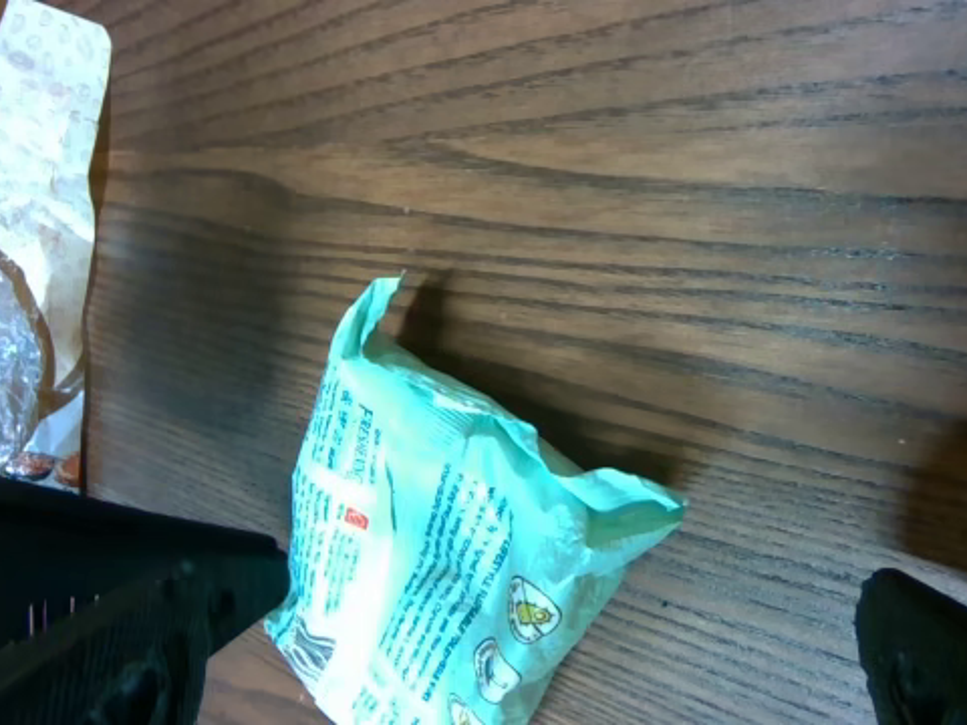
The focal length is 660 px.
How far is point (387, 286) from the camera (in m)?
0.133
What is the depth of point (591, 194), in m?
0.122
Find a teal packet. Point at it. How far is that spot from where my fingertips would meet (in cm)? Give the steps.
Where the fingertips would meet: at (547, 599), depth ≈ 9.5 cm
Teal packet: at (466, 542), depth ≈ 12.2 cm
Forward = object depth − fingertip depth = 12.2 − 9.5 = 2.7 cm
Right of the fingertips ≈ -1.5 cm
Down from the fingertips ≈ -0.1 cm
Total distance = √(forward² + right² + down²) = √(2.7² + (-1.5)² + (-0.1)²) = 3.1 cm
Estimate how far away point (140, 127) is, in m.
0.192
